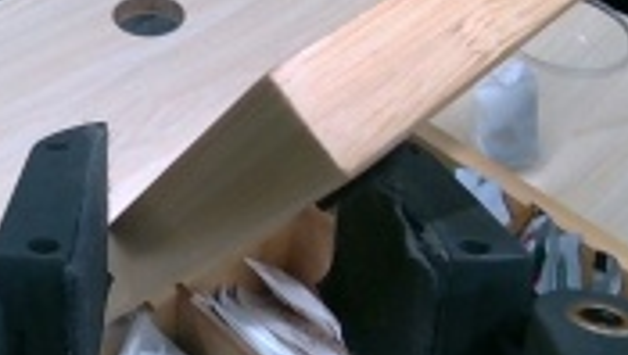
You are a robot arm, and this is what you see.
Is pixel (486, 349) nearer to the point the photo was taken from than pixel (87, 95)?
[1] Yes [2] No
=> [1]
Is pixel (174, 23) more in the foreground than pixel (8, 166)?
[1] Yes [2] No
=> [2]
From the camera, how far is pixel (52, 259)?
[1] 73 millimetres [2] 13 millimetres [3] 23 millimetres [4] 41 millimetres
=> [1]
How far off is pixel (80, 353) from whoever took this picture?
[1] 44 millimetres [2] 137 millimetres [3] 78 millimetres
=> [3]
